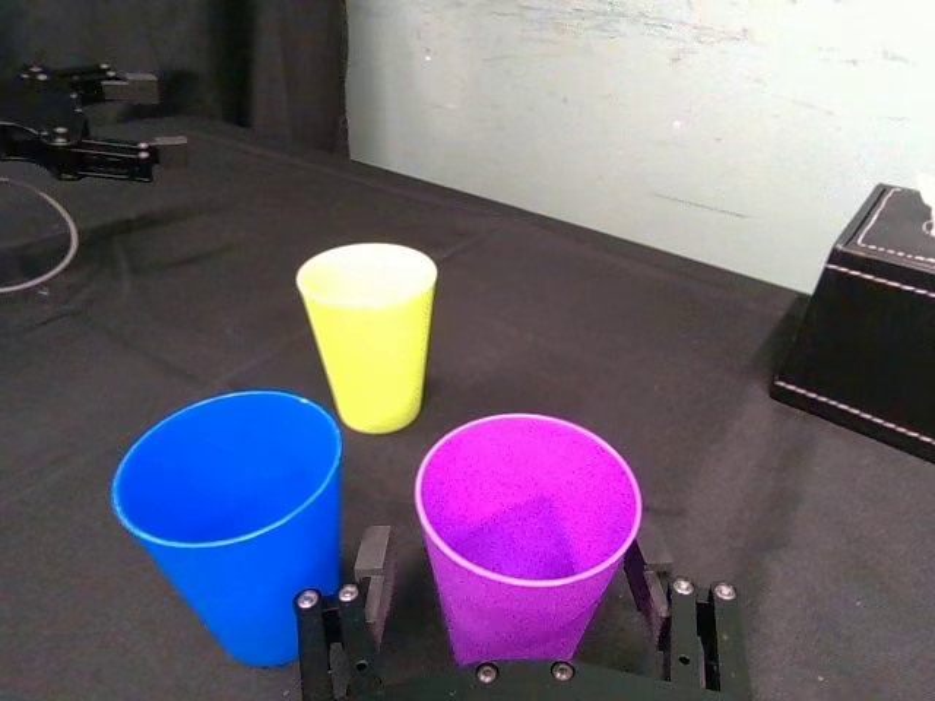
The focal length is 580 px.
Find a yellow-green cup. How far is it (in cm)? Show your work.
Pixel: (382, 380)
Edges: (366, 243), (366, 433)
Apparent size = 433 - 243 = 190 px
Real size ~ 9.7 cm
Depth = focal length * real size / apparent size = 580 * 9.7 / 190 = 29.6 cm
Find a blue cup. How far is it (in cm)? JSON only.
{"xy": [228, 488], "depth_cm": 20.7}
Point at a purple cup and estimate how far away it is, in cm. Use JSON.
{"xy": [531, 504], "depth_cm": 20.7}
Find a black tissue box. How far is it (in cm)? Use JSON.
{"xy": [858, 368], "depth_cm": 29.1}
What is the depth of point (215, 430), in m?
0.20
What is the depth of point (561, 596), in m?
0.14
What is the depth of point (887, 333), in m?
0.28
